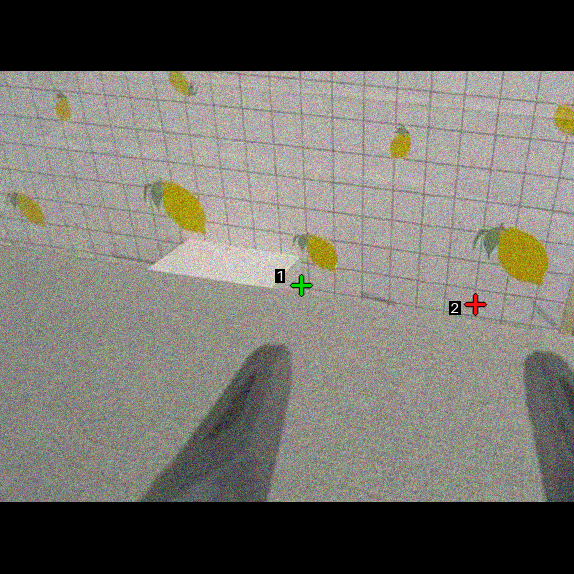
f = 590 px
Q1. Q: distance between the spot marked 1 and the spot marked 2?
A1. About 29.9 cm apart.

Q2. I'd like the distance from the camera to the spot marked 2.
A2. Maybe 91.7 cm.

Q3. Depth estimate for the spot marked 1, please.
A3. Somewhere near 102.6 cm.

